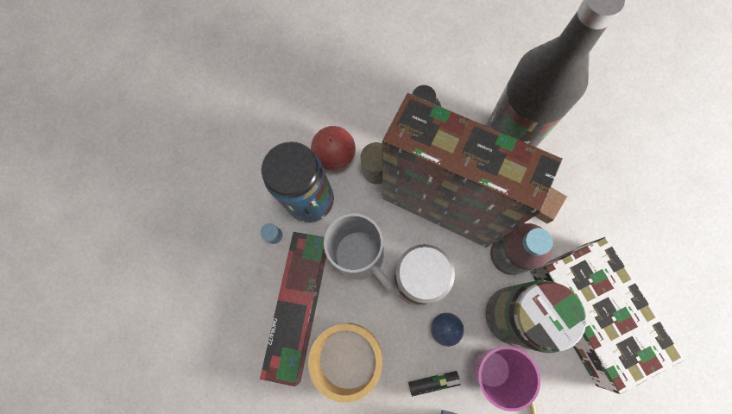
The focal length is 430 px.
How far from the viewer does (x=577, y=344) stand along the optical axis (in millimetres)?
549

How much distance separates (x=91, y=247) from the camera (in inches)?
24.69

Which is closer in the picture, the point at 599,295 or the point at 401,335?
the point at 599,295

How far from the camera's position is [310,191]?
501 millimetres

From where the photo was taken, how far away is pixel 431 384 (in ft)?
1.79

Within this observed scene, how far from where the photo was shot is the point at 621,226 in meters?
0.60

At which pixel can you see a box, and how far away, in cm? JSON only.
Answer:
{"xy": [294, 310], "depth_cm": 55.6}

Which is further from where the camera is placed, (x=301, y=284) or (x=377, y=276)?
(x=301, y=284)

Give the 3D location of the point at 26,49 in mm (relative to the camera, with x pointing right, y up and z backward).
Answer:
(-569, 264, -715)

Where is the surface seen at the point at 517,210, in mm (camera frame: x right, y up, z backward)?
(147, -4, -414)

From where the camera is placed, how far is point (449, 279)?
0.47 meters

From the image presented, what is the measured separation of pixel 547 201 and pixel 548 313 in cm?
19.7

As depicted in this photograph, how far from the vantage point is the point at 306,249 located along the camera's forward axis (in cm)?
57.4

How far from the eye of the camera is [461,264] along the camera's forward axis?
59.8 cm

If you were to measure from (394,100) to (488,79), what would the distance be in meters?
0.15

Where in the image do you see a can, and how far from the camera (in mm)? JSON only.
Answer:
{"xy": [424, 274], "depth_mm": 476}

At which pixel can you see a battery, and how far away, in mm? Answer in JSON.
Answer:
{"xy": [434, 383], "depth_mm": 545}

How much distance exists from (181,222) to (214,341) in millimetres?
178

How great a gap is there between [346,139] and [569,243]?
0.34 metres

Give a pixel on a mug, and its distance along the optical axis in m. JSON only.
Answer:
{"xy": [356, 248], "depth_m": 0.605}

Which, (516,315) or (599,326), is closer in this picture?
(516,315)
